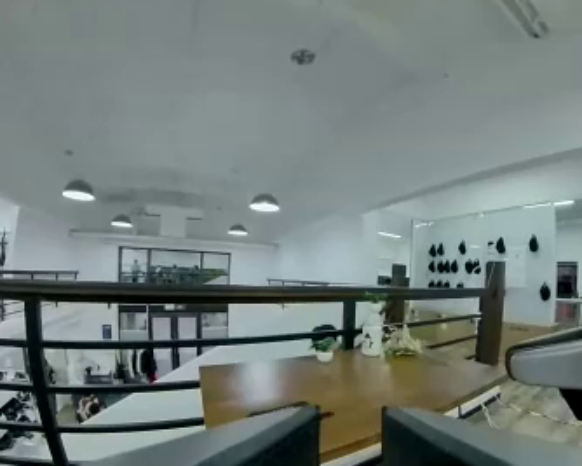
Which is the more faraway one, point <494, 53> or the table @ <349, 384>? Answer in a sentence.
Answer: It's point <494, 53>.
Which is the more faraway one, point <248, 196> or point <227, 79>? Answer in a sentence.
Answer: It's point <248, 196>.
Which is the more faraway one, point <551, 391> or point <422, 156>? Answer in a sentence.
Answer: It's point <422, 156>.
Which is the more faraway one, point <265, 123> or point <190, 163>? Answer in a sentence.
Answer: It's point <190, 163>.
Estimate how far point <190, 163> lies from the table @ <349, 384> in the physical scene. No need to be exact. Tell me briefly.
Answer: Just about 5.1 m.
Estimate, in the real 3D scene, the distance from point <265, 123> to point <227, 79>. No need to be exact. Tell me briefly.
Answer: Just about 0.9 m.
